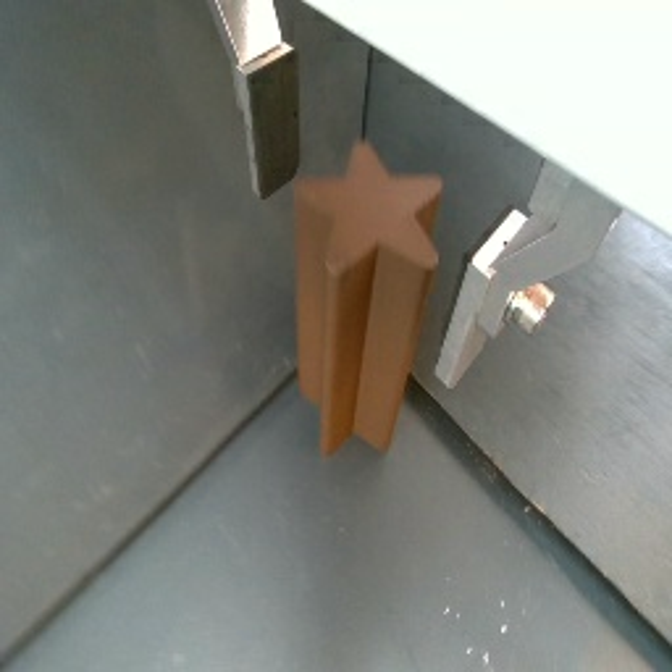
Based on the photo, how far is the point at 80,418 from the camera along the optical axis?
6.54 inches

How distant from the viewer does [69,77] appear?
0.159 metres

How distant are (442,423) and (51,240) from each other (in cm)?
19.0

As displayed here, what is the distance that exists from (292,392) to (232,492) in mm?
51

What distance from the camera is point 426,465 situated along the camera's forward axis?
20.8cm

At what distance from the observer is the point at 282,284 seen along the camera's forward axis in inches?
8.43

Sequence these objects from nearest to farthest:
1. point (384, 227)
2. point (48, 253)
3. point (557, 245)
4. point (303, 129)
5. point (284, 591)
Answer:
point (557, 245) → point (384, 227) → point (48, 253) → point (284, 591) → point (303, 129)

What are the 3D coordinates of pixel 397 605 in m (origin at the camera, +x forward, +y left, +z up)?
(0.178, -0.030, -0.087)

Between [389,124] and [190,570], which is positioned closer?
[190,570]

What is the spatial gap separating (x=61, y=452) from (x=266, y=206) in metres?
0.122

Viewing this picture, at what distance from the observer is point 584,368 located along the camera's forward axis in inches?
7.18

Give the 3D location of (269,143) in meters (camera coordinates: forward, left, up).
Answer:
(0.137, 0.020, 0.049)

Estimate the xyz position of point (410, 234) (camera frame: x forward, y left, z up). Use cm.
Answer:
(13.6, -2.7, 2.6)

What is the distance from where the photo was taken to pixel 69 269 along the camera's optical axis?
0.531 feet

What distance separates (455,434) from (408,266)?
4.27 inches

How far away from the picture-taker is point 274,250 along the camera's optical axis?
211 mm

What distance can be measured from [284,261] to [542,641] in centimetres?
17.6

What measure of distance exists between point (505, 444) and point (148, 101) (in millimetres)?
200

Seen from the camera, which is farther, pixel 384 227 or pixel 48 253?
pixel 48 253

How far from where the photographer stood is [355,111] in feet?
0.773

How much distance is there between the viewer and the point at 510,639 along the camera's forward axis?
0.174 meters

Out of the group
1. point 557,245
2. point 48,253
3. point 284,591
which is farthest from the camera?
point 284,591

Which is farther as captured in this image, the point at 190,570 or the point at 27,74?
the point at 190,570
